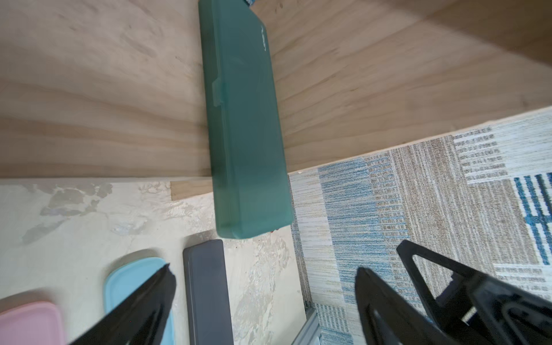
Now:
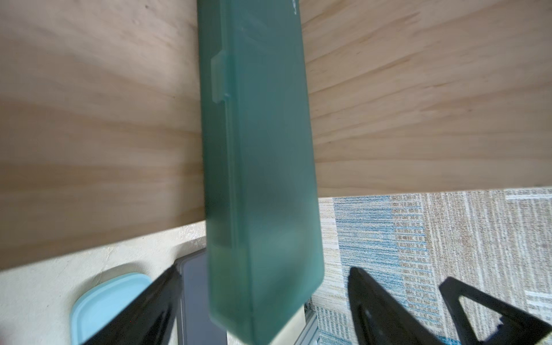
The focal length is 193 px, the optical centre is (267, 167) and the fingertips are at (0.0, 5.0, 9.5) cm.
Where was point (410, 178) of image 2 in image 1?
[343, 149]
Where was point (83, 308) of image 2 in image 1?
[113, 281]
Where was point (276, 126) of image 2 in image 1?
[253, 121]
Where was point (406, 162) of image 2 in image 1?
[338, 140]
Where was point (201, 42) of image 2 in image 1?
[205, 73]
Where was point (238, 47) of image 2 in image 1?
[227, 75]
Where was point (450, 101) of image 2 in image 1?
[359, 99]
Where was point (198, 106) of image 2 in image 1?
[204, 109]
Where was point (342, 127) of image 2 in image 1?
[301, 122]
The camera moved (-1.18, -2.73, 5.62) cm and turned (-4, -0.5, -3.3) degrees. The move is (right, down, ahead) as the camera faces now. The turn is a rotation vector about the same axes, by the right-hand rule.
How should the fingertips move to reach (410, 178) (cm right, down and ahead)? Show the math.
In image 1: (343, 149)
Lens distortion: small
Corrected for the turn = (343, 149) rotated by (4, 0.5, 3.3) degrees = (347, 140)
Disparity in x = 347 - 410 = -63 px
Pixels from centre = 347 - 267 = 80 px
Depth = (focal length * move right - pixels from centre * move ahead) / disparity = (193 * (-1.18) - 80 * 5.62) / (-63) = (-227.74 - 449.6) / (-63) = -677.34 / (-63) = 10.8 cm
Right of the camera = (x - centre x) * depth / focal length = (410 - 267) * 10.8 / 193 = 8.0 cm
Down from the camera = (y - centre y) * depth / focal length = (178 - 167) * 10.8 / 193 = 0.6 cm
From the fingertips = (right, down, depth) - fingertips = (8.0, 0.6, 10.8) - (0.0, 5.0, 9.5) = (8.0, -4.4, 1.3) cm
Would closing now pinch that exact spot? no
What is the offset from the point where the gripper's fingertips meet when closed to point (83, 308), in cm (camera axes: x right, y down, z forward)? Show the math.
In image 1: (113, 281)
Lens distortion: small
Corrected for the turn = (113, 281) rotated by (4, 0.5, 3.3) degrees = (116, 254)
Disparity in y = 254 - 308 = -54 px
Pixels from centre = 254 - 167 = 87 px
Depth = (focal length * move down - pixels from centre * move ahead) / disparity = (193 * (-2.73) - 87 * 5.62) / (-54) = (-526.89 - 488.94) / (-54) = -1015.83 / (-54) = 18.8 cm
Right of the camera ≈ -17.9 cm
Down from the camera ≈ 12.8 cm
From the fingertips = (right, down, depth) - fingertips = (-17.9, 12.8, 18.8) - (0.0, 5.0, 9.5) = (-17.9, 7.8, 9.3) cm
Would closing now pinch that exact spot? no
